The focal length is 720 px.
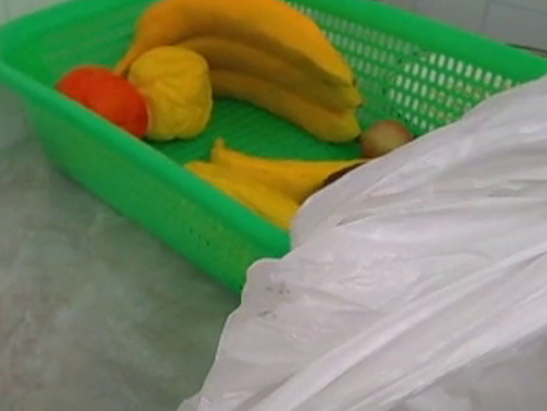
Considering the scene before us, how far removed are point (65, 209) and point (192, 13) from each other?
181 millimetres

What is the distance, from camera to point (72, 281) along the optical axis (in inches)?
17.62

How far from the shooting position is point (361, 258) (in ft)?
0.464

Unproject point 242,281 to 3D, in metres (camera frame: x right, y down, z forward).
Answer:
(-0.018, 0.043, 0.407)

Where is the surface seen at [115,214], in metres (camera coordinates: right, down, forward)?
(-0.113, 0.007, 0.506)

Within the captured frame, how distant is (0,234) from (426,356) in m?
0.412

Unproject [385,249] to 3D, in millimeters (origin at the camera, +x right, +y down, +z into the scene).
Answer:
(22, 9, 144)

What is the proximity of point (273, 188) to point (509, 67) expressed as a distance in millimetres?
177

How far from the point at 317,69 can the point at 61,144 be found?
0.186 metres

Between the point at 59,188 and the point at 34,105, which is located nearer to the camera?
the point at 34,105

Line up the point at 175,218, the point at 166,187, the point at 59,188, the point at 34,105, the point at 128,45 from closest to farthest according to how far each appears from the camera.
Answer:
the point at 166,187 < the point at 175,218 < the point at 34,105 < the point at 59,188 < the point at 128,45

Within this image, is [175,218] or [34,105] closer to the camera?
[175,218]

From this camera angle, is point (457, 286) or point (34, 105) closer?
point (457, 286)

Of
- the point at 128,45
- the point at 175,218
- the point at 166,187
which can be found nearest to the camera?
the point at 166,187

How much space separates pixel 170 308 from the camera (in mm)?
431

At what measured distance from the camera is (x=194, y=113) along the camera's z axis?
55.6 cm

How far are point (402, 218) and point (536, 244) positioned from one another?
30mm

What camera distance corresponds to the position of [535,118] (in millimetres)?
169

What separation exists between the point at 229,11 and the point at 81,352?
28.4 cm

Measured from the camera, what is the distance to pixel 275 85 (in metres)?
0.582

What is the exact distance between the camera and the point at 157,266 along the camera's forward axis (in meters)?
0.462

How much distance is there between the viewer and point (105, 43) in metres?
0.583

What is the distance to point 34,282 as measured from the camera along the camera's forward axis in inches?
17.50
